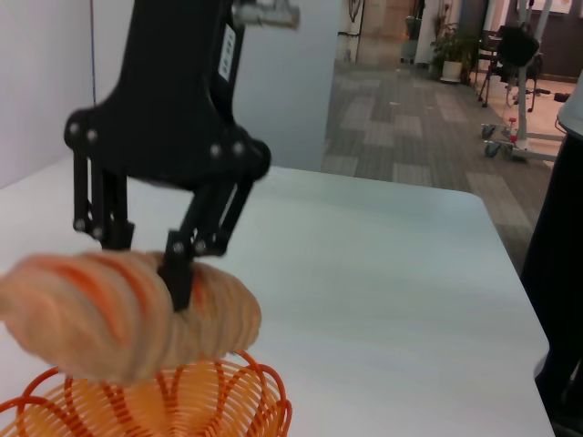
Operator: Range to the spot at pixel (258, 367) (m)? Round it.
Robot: 0.32m
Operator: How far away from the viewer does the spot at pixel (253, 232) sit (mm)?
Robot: 591mm
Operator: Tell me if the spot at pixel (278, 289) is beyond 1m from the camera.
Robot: no
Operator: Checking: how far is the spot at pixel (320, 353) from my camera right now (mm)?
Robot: 399mm
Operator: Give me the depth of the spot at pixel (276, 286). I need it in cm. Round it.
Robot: 48cm
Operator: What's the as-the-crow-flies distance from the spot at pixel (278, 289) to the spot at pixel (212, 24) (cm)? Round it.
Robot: 31cm
